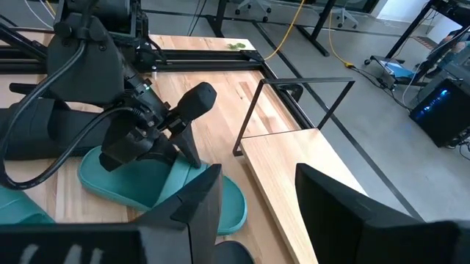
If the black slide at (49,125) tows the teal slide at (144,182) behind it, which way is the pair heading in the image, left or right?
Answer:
left
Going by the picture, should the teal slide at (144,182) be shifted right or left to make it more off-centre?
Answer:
left
